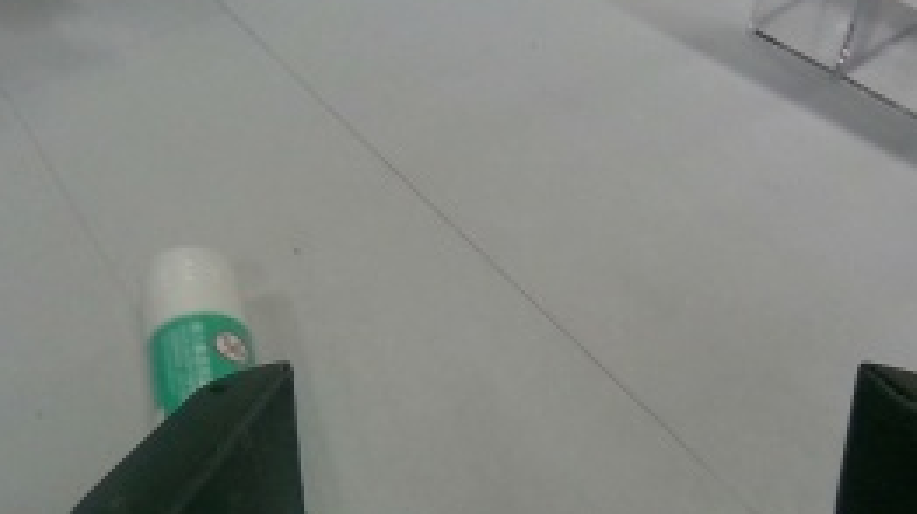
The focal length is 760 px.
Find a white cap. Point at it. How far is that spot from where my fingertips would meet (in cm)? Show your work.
Where the fingertips would meet: at (563, 410), depth ≈ 11.2 cm
White cap: at (190, 277), depth ≈ 19.2 cm
Ahead = object depth - fingertip depth = 19.2 - 11.2 = 8.0 cm
Right of the fingertips ≈ -8.8 cm
Down from the fingertips ≈ -2.9 cm
Straight-line distance = sqrt(ahead^2 + right^2 + down^2) = sqrt(8.0^2 + (-8.8)^2 + (-2.9)^2) = 12.2 cm
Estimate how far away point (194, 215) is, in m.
0.244
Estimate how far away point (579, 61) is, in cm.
28.4
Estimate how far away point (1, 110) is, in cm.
28.2
